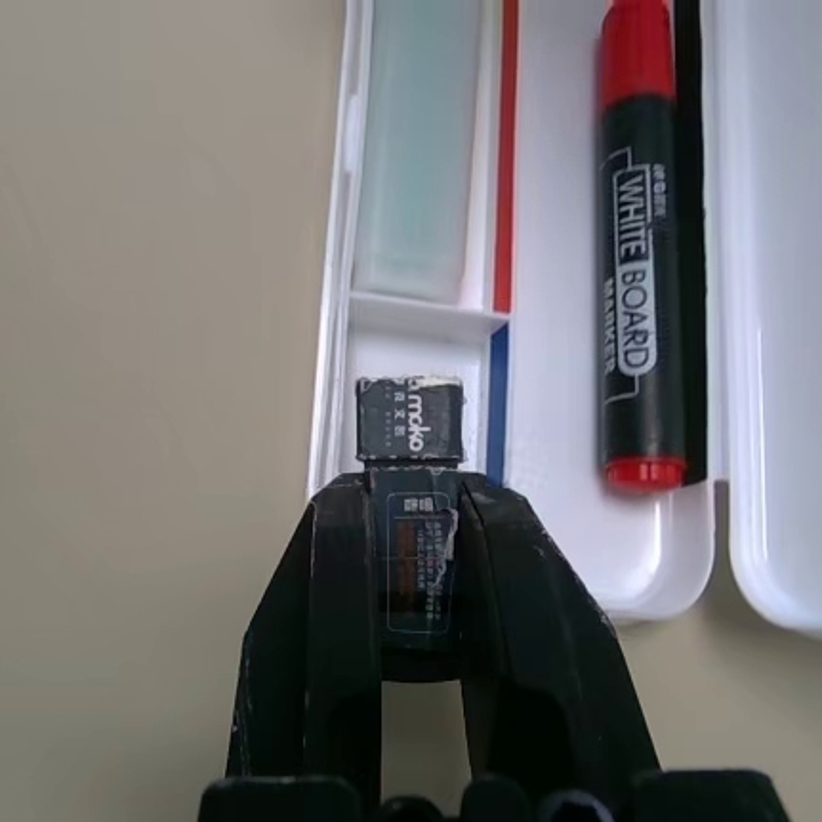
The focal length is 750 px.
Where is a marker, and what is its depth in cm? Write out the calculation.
Position in the image: (641, 323)
Opposite edges: (603, 247), (676, 246)
Apparent size = sqrt((676 - 603)^2 + (247 - 246)^2) = 73 px
Physical size: about 1.6 cm
Distance from the camera = focal length * physical size / apparent size = 750 * 1.6 / 73 = 16.4 cm
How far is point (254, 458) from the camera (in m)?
0.16
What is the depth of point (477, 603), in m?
0.10
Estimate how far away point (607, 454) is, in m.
0.17
